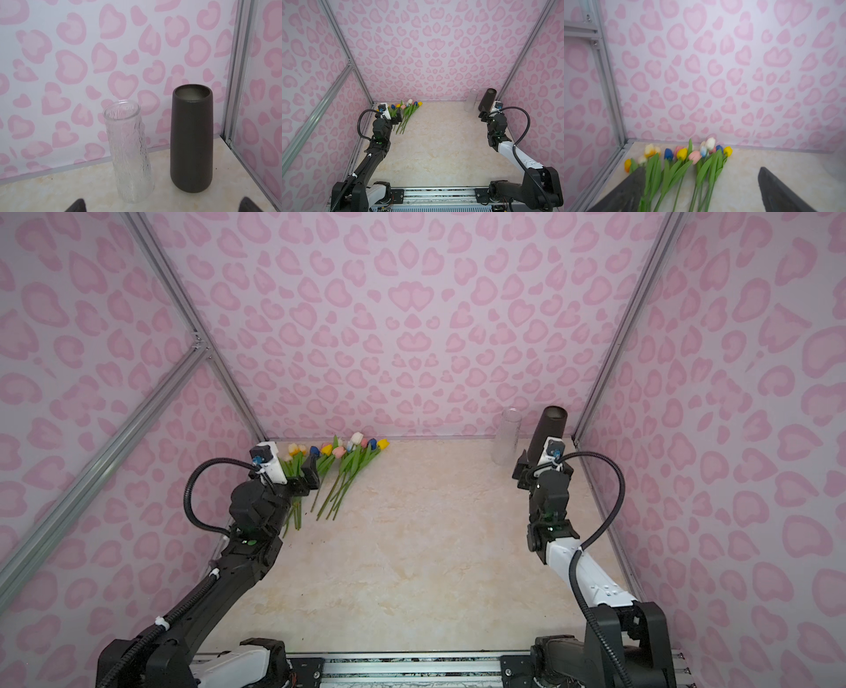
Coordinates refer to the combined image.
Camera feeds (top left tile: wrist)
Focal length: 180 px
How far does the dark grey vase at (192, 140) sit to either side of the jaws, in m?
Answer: 0.060 metres right
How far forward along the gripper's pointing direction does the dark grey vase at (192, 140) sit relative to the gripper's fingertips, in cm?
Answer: Approximately 20.1 centimetres
